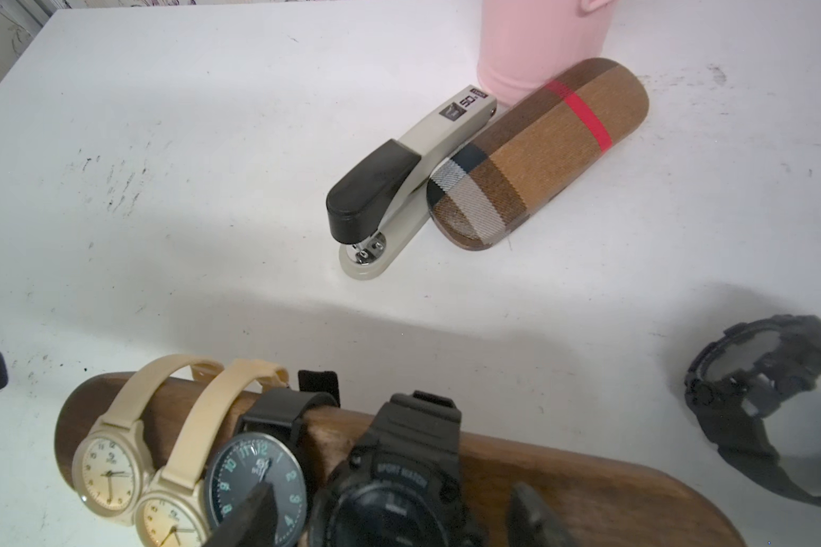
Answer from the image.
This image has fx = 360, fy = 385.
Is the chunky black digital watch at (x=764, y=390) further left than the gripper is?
no
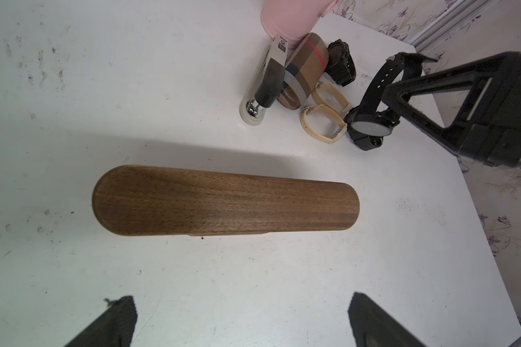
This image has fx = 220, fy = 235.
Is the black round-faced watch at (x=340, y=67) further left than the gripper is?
no
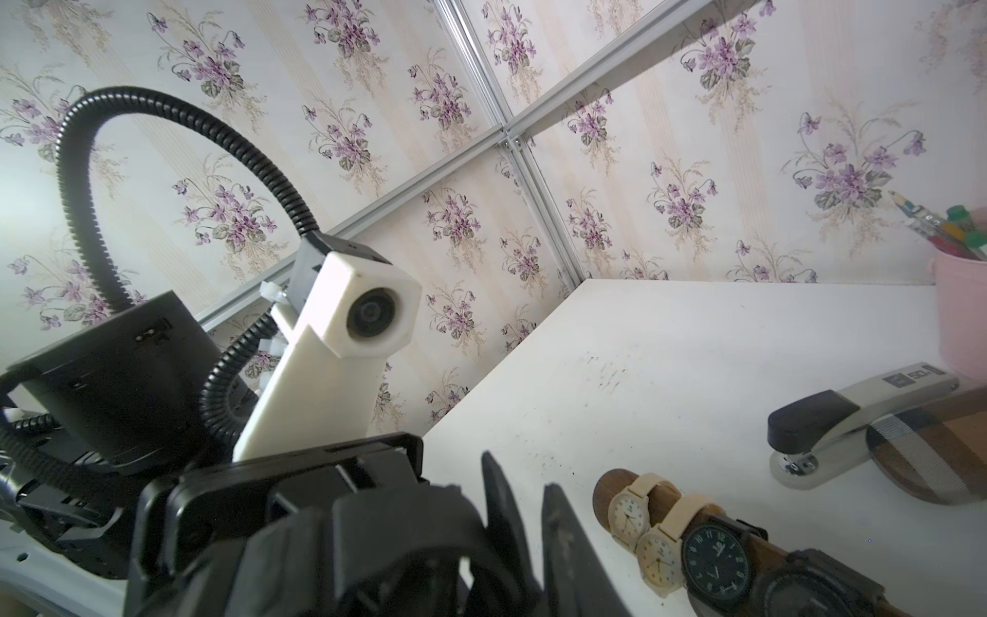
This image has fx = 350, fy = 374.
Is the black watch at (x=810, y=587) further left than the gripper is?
no
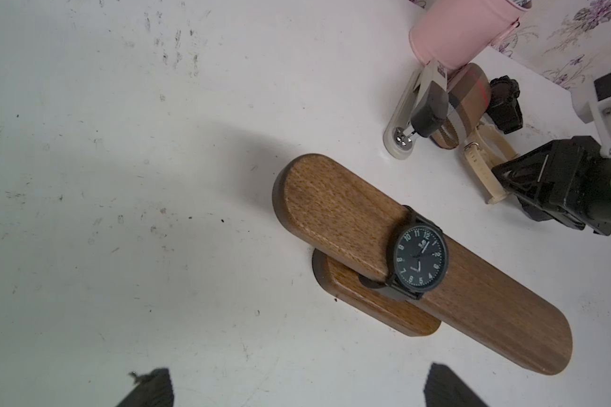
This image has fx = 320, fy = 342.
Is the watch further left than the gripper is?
no
